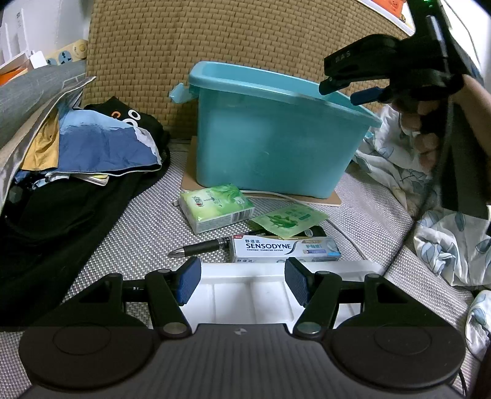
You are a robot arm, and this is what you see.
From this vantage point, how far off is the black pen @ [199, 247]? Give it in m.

It's about 0.226 meters away.

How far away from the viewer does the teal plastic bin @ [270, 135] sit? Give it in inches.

The teal plastic bin @ [270, 135] sits about 10.5 inches away.

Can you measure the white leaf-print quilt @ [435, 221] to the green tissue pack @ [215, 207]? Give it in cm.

Straight line: 38.0 centimeters.

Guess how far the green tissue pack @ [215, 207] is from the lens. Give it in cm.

Roughly 25.5 centimeters from the viewpoint.

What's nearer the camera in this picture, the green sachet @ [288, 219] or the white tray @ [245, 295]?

That would be the white tray.

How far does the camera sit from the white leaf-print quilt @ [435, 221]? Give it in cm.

About 30.3 centimeters.

